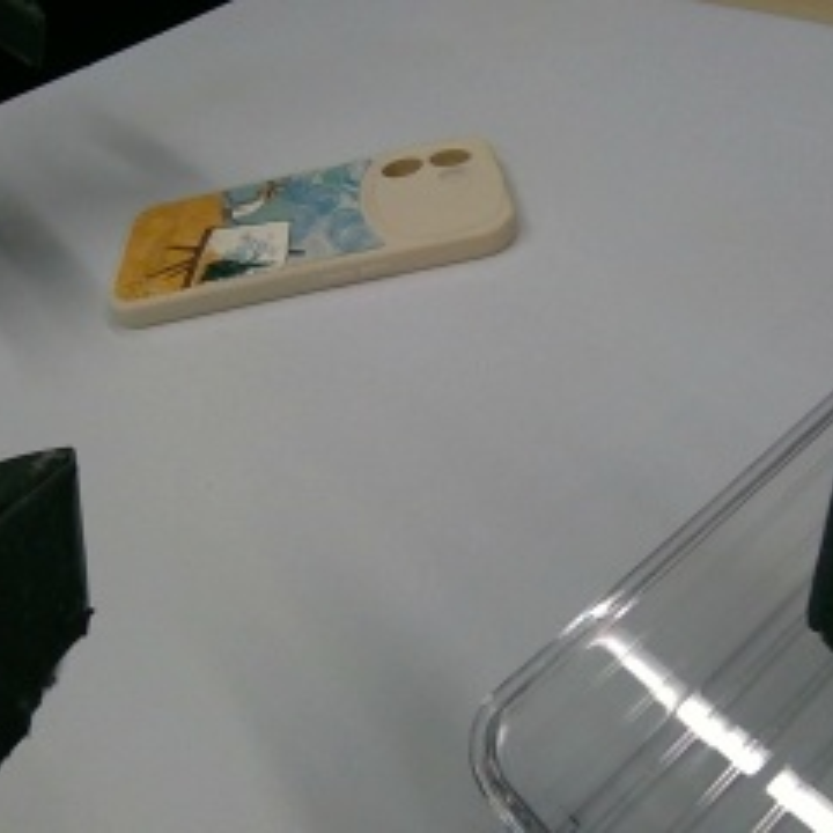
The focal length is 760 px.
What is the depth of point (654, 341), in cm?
24.4
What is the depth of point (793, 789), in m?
0.153
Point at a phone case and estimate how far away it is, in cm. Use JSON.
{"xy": [383, 216], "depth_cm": 30.8}
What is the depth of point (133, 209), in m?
0.378
